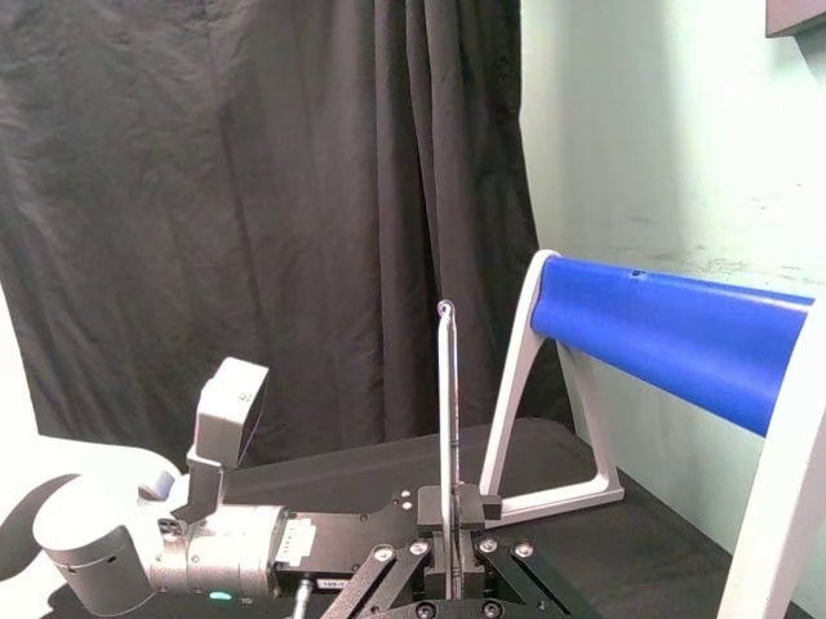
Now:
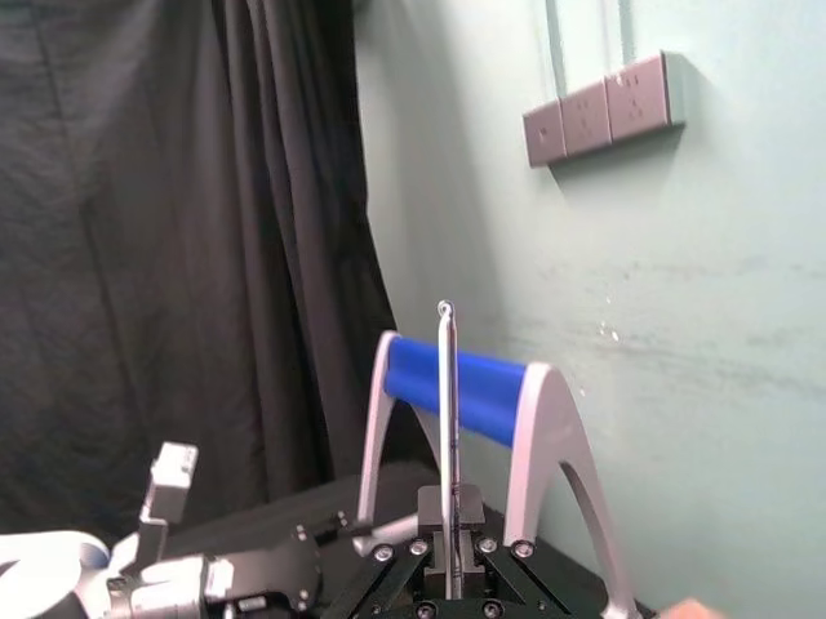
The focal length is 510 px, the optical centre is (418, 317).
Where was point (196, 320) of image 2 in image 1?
[324, 240]
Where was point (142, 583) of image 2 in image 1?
[204, 530]
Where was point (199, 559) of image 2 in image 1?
[276, 511]
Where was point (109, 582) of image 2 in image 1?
[161, 523]
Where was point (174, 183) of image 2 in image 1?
[309, 89]
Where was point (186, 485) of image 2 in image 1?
[241, 418]
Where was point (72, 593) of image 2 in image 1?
[123, 527]
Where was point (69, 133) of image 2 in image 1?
[210, 35]
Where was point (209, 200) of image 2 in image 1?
[344, 107]
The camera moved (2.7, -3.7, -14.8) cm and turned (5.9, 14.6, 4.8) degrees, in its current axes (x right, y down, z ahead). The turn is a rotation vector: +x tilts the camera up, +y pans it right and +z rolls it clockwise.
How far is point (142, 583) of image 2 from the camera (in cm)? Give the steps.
In image 1: (204, 530)
Lens distortion: small
With the camera's turn undone = (204, 530) rotated by (-5.9, -14.6, -4.8) degrees = (36, 664)
Parallax in x = 36 - 142 = -106 px
Pixels from centre = 36 - 418 = -382 px
Depth = (focal length * move right - pixels from centre * move ahead) / parallax = (510 * 2.7 - (-382) * (-14.8)) / (-106) = (1377 - 5653.6) / (-106) = -4276.6 / (-106) = 40.3 cm
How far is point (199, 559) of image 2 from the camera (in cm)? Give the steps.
In image 1: (276, 511)
Lens distortion: small
With the camera's turn undone = (276, 511) rotated by (-5.9, -14.6, -4.8) degrees = (133, 620)
Parallax in x = 133 - 199 = -66 px
Pixels from centre = 133 - 418 = -285 px
Depth = (focal length * move right - pixels from centre * move ahead) / parallax = (510 * 2.7 - (-285) * (-14.8)) / (-66) = (1377 - 4218) / (-66) = -2841 / (-66) = 43.0 cm
